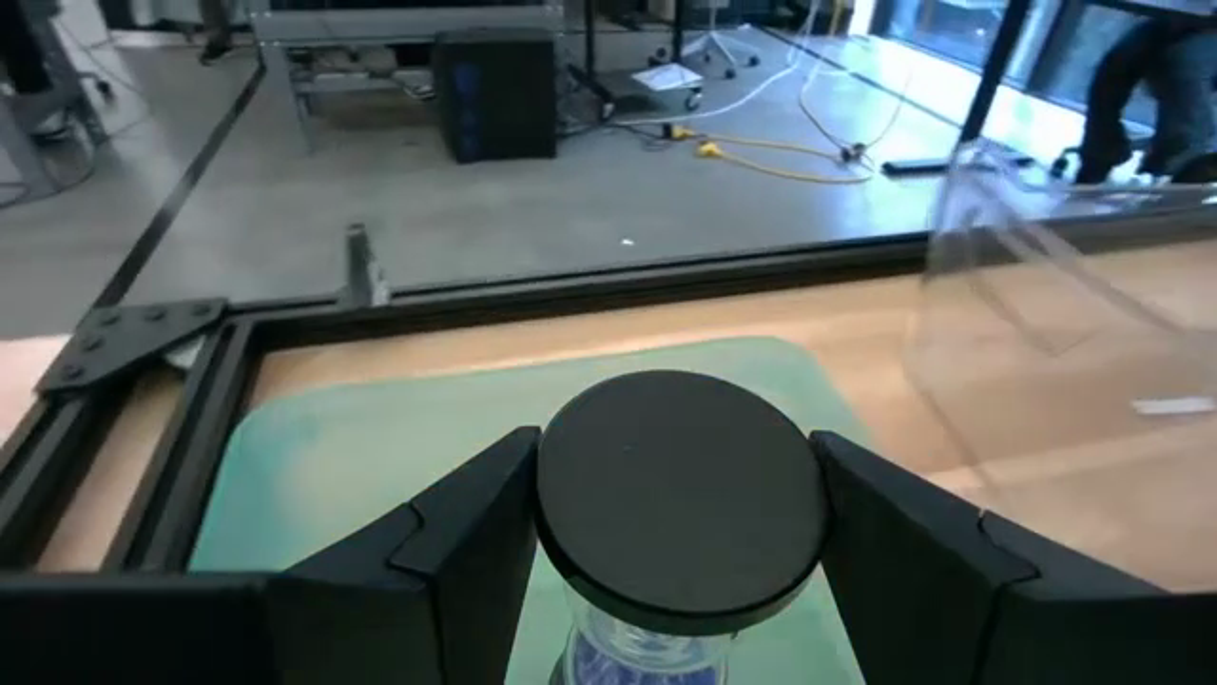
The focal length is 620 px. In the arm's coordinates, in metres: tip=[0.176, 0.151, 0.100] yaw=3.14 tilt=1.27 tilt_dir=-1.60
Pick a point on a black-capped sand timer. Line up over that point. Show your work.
Black-capped sand timer: at (679, 499)
Where the gripper would land: (671, 455)
Error right in the image ≈ -0.001 m
Error up in the image ≈ -0.016 m
Image right, in the arm's axes = (cos(yaw), sin(yaw)) = (cos(3.14), sin(3.14)) = (-1.000, 0.002)
Image up, in the arm's axes = (-sin(yaw), cos(yaw)) = (-0.002, -1.000)
Move = error right · image right + error up · image up = -0.001 · (-1.000, 0.002) + (-0.016) · (-0.002, -1.000) = (0.001, 0.016) m
New position = tip + move = (0.176, 0.151) + (0.001, 0.016) = (0.177, 0.167) m
Distance to move = √(0.001² + 0.016²) = 0.016 m
Already lined up (within 0.02 m)? 0.016 < 0.02, so yes
